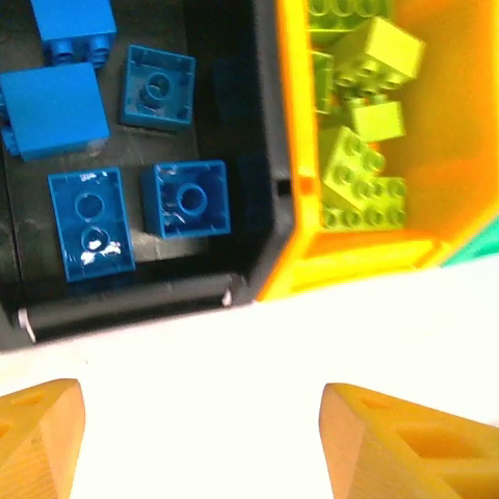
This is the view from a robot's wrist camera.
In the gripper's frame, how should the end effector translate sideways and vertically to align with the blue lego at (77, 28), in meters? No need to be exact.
It's 0.05 meters left and 0.08 meters up in the gripper's frame.
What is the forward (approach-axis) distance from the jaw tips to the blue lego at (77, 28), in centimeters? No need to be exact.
12 centimeters forward.
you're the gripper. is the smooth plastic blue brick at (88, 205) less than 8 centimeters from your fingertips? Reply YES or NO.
NO
